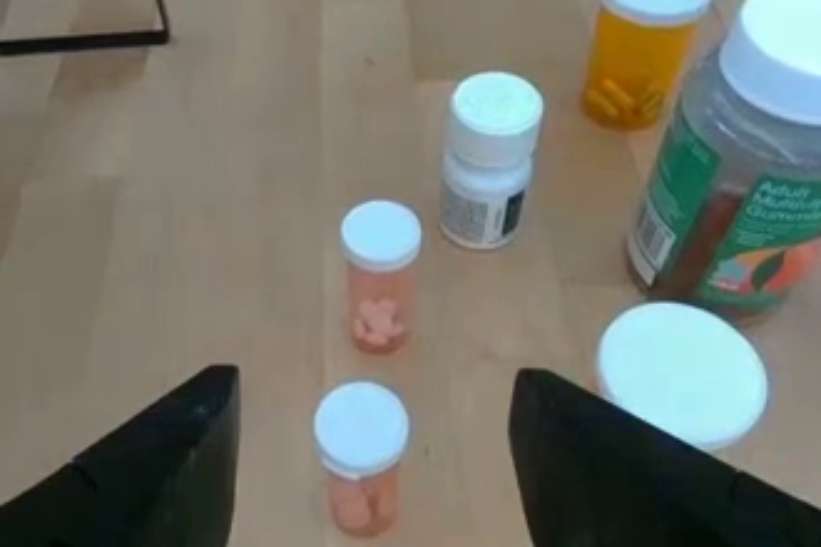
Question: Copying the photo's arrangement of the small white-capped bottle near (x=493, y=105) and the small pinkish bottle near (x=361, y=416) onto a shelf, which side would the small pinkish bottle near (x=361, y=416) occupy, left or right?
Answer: Left

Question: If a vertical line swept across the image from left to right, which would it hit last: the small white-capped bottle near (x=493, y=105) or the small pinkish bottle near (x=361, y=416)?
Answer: The small white-capped bottle

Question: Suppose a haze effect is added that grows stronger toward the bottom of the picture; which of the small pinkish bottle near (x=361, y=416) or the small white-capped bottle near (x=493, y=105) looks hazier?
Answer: The small pinkish bottle

